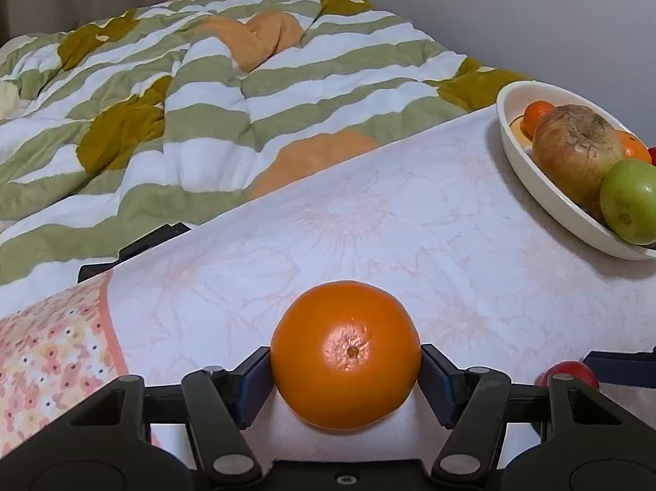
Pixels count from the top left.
Is the bowl at 514,97 closer to the image's left edge than to its right edge?
no
Is the claim 'the bowl at 514,97 is not on the right side of the photo' correct?
no
